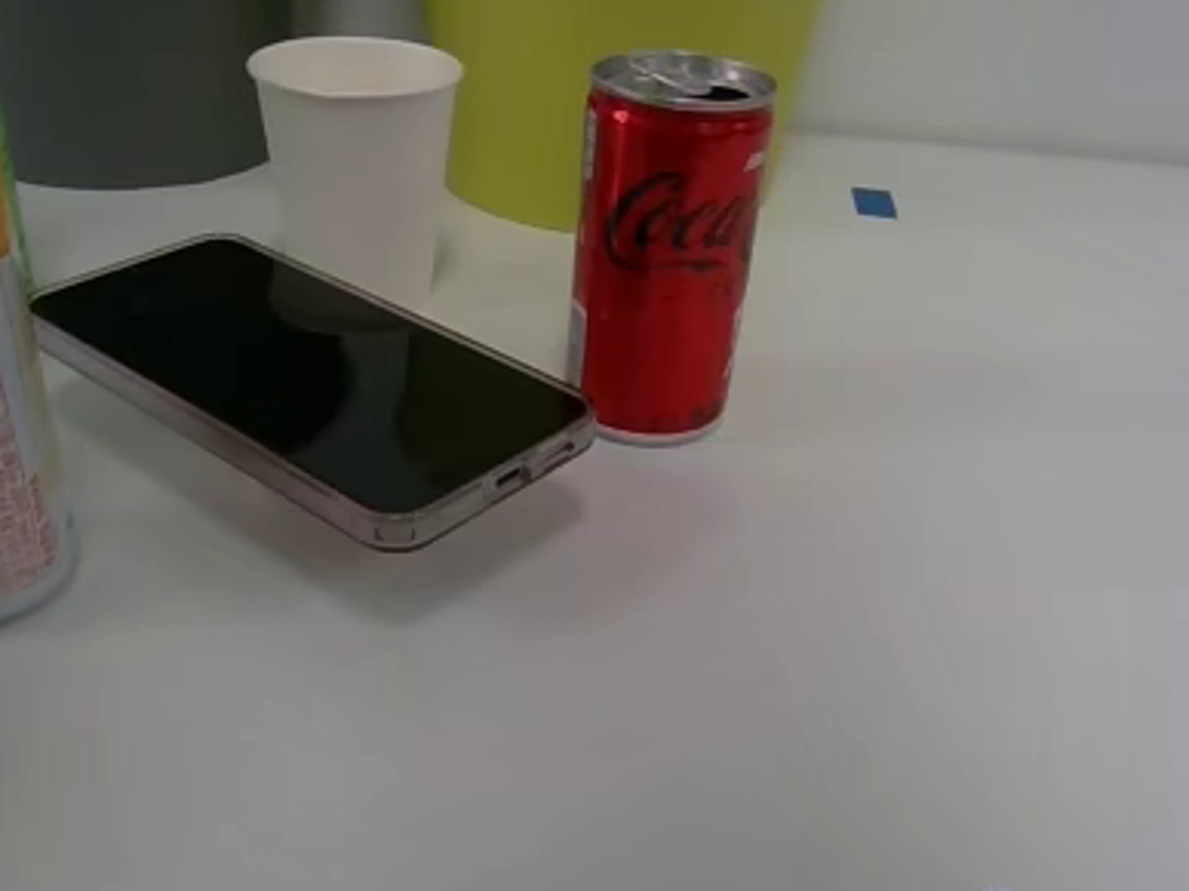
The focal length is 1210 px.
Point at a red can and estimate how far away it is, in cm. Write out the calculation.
Location: (674, 247)
Edges: (645, 439), (687, 54)
Apparent size = √((687 - 645)² + (439 - 54)²) = 387 px
Real size ≈ 11.1 cm
Depth = focal length · real size / apparent size = 1210 · 11.1 / 387 = 34.7 cm
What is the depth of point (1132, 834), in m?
0.259
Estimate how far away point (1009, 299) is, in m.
0.484
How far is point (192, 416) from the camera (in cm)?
30.3
